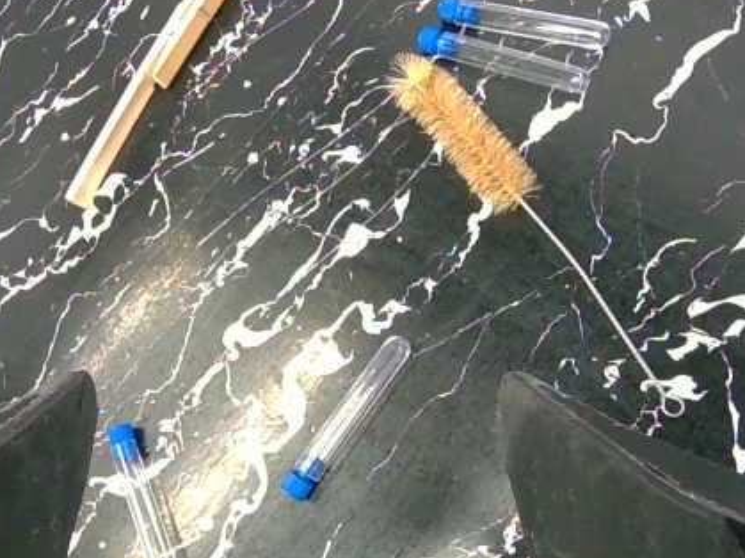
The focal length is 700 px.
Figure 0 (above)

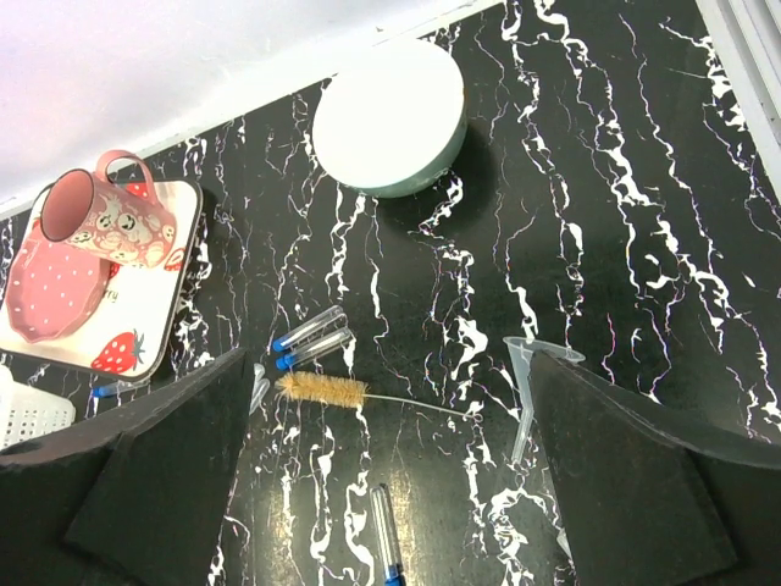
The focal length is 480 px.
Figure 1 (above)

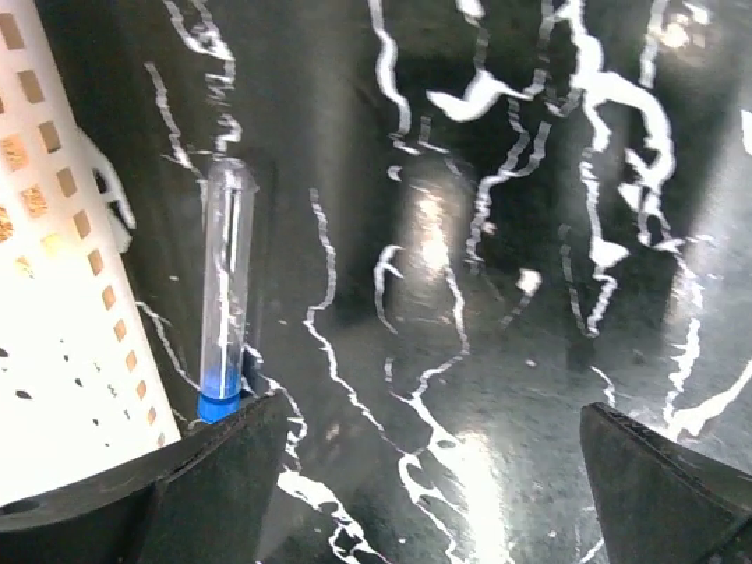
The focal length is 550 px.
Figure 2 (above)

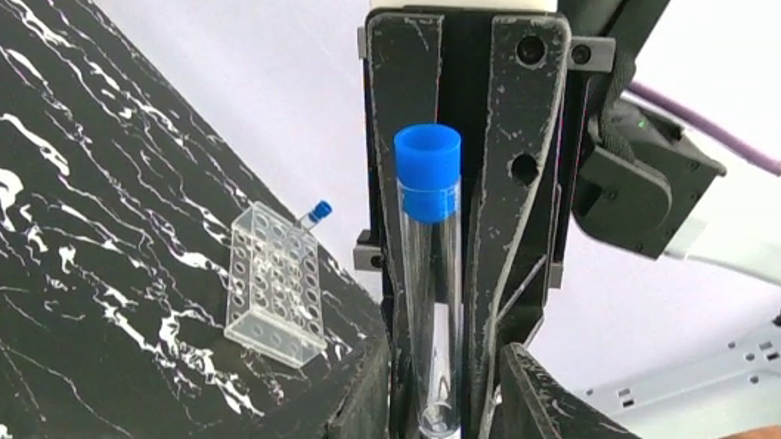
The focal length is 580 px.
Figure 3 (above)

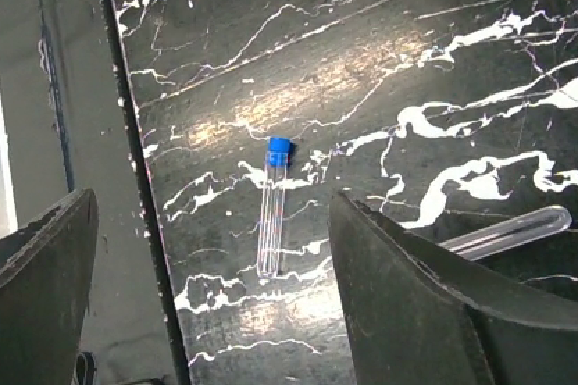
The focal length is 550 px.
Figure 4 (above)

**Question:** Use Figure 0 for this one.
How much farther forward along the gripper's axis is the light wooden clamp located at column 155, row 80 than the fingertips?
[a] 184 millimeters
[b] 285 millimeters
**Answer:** b

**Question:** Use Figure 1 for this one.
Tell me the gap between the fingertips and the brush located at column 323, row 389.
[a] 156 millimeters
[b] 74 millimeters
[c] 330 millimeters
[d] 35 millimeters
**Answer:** c

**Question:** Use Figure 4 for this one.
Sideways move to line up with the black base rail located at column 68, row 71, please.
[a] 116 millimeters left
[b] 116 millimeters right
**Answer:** a

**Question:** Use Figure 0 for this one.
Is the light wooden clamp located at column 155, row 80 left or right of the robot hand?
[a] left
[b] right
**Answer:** a

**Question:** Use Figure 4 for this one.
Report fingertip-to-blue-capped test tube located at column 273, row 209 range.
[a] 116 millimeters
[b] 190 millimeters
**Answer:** b

